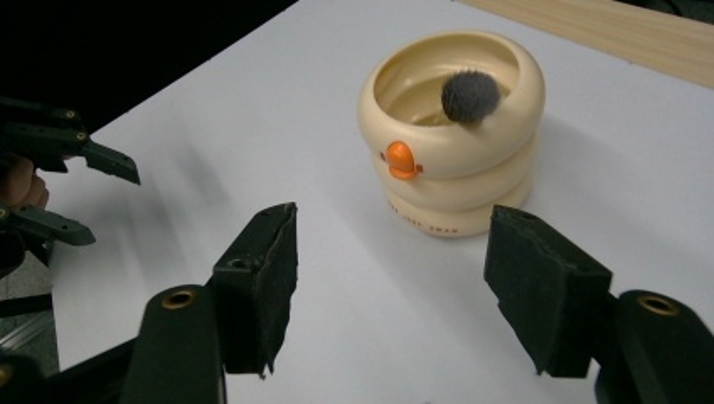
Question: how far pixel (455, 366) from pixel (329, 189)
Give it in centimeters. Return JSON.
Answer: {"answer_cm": 16.5}

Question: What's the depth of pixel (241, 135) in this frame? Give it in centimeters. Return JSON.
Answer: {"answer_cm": 38.5}

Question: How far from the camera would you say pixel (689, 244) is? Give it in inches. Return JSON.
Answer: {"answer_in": 8.2}

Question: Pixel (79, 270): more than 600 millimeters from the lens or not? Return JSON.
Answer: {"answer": false}

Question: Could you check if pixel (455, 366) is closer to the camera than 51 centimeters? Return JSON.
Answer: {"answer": true}

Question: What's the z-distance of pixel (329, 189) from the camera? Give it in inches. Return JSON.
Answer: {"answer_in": 12.2}

